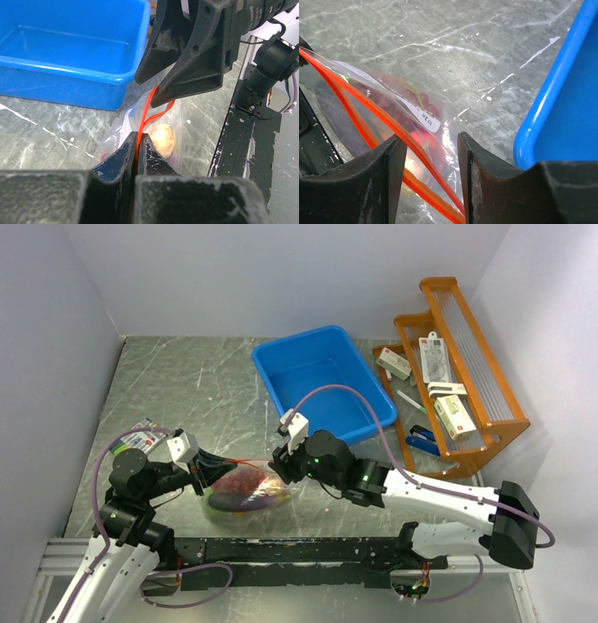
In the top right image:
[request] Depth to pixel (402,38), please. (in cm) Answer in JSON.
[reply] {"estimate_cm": 38.4}
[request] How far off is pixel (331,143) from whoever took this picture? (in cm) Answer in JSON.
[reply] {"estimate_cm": 33.4}
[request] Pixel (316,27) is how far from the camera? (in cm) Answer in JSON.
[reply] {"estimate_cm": 40.1}
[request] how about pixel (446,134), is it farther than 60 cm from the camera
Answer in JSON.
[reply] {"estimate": false}
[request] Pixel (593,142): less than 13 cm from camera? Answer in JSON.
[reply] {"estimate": false}
